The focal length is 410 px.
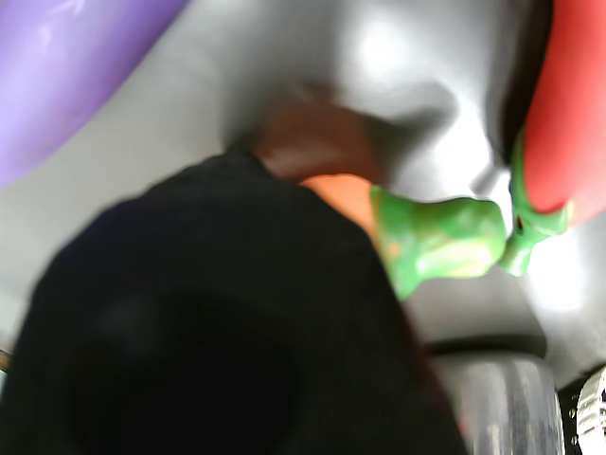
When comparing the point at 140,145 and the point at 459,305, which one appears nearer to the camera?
the point at 140,145

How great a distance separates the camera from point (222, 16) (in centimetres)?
8.3

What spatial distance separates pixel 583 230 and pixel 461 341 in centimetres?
9.9

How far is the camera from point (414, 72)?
93 millimetres

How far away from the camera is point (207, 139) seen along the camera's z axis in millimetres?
109

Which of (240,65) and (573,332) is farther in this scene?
(573,332)

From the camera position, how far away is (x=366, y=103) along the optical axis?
101 mm

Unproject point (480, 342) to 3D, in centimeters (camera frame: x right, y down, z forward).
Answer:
(10.8, 6.5, 20.9)

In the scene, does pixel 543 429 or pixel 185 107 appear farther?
pixel 543 429

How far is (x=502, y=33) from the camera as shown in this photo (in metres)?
0.081

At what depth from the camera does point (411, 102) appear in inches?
3.92

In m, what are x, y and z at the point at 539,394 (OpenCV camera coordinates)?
(0.149, 0.100, 0.191)

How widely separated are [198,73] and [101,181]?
52 millimetres

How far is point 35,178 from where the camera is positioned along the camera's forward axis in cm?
11.7

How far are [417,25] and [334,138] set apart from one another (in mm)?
40

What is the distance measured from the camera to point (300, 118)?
10.4 cm

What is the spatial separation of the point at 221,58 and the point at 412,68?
47 mm
